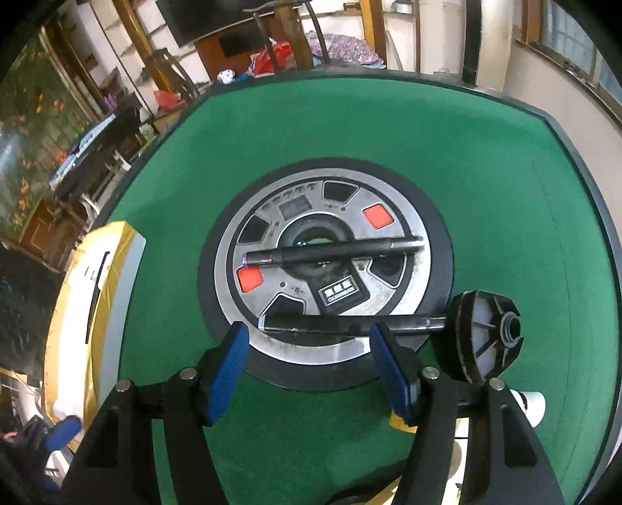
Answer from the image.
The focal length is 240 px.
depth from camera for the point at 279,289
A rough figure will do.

~7 inches

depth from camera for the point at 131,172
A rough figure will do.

~14 inches

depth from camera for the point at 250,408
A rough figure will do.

~6 inches

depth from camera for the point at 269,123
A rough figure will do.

~12 inches

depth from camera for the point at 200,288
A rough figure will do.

~8 inches

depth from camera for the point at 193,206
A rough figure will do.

~10 inches

